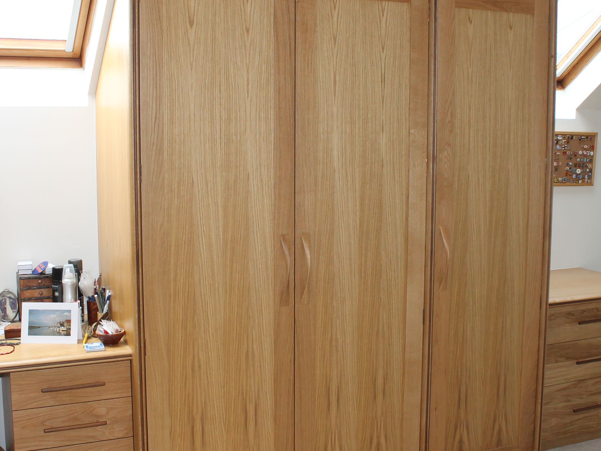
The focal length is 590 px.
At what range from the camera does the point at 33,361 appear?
2099 mm

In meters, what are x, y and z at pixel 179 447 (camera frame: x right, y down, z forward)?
(-0.45, 0.81, 2.17)

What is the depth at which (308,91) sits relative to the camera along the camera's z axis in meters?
2.18

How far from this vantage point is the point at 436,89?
237cm

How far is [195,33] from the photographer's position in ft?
6.65

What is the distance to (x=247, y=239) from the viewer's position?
216 cm

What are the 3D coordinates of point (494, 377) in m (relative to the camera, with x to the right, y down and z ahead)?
(0.86, 0.67, 2.63)

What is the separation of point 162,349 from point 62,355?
14.9 inches

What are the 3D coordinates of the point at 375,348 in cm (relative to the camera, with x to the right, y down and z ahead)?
(31, 50, 240)

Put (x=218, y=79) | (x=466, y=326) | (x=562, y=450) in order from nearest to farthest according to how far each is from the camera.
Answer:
1. (x=218, y=79)
2. (x=466, y=326)
3. (x=562, y=450)

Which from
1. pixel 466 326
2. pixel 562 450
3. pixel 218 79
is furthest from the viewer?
pixel 562 450

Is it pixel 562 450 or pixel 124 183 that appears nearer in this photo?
pixel 124 183

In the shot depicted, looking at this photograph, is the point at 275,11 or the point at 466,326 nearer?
the point at 275,11

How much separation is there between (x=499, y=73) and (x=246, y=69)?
1.11m

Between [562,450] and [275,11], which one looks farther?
[562,450]

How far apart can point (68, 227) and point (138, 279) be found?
0.96 metres

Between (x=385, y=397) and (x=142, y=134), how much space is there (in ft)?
4.67

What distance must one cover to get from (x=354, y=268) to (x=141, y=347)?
85 centimetres

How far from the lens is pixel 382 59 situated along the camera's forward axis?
228 centimetres

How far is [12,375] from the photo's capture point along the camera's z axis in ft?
6.87

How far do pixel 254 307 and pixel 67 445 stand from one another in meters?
0.84

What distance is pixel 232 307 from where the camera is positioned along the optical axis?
217 centimetres

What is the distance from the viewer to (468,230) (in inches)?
98.6
